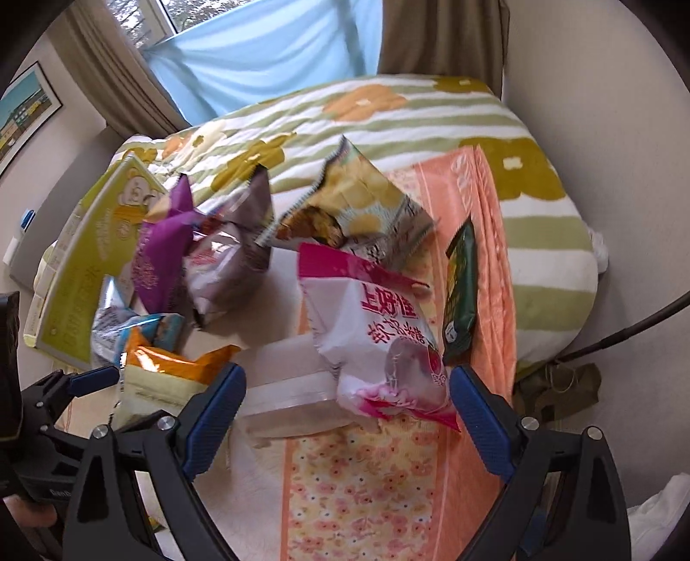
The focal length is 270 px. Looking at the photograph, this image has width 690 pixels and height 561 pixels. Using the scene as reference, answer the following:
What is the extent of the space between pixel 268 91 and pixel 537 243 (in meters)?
1.192

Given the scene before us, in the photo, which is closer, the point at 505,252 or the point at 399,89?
the point at 505,252

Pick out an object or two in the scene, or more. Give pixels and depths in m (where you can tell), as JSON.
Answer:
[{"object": "striped flowered bed", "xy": [387, 117], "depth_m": 0.532}, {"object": "yellow-brown chip bag", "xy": [349, 212], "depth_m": 0.137}, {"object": "green box", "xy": [82, 268]}, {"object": "black cable", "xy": [625, 332]}, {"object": "dark green packet", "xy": [461, 294], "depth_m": 0.125}, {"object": "clear plastic box", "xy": [293, 380]}]

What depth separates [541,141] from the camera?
506mm

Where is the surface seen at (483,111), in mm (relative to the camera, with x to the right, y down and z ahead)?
(341, -447, 469)

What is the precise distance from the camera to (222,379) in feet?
0.297

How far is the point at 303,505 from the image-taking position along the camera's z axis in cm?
12.1

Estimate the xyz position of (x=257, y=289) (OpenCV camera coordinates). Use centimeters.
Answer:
(-6.9, -0.4, 20.0)

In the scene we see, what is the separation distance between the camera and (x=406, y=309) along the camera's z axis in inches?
5.40

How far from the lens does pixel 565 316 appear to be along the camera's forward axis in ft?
0.906

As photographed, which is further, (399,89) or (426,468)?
(399,89)

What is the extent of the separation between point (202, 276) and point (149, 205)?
216 mm

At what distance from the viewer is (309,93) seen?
0.676 metres

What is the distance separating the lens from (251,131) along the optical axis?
677 mm

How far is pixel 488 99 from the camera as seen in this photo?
493 mm

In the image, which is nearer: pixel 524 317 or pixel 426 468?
pixel 426 468

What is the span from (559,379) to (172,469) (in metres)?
0.592

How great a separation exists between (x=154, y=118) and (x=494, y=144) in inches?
55.39
